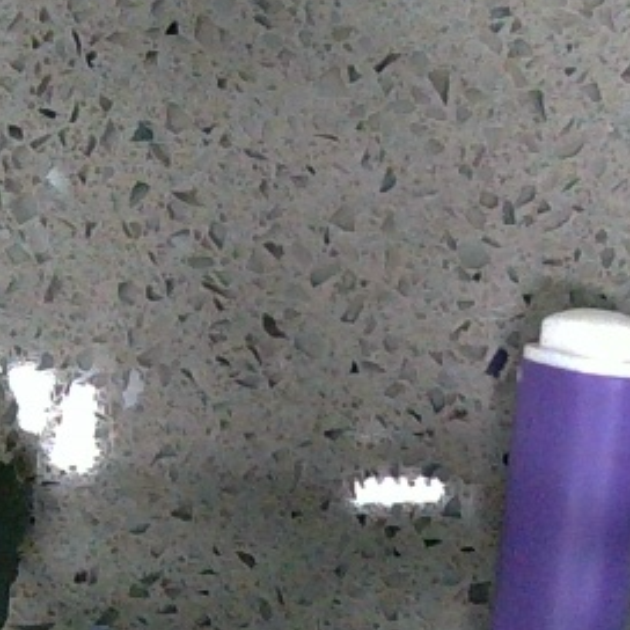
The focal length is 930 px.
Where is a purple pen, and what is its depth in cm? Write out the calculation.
Position in the image: (587, 383)
Endpoints: (497, 579), (628, 594)
Size in the image = √((628 − 497)² + (594 − 579)²) = 132 px
True size ≈ 1.4 cm
Depth = focal length × true size / size in the image = 930 × 1.4 / 132 = 9.9 cm
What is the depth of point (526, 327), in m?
0.103
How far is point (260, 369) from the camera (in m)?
0.100
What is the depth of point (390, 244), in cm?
10.1
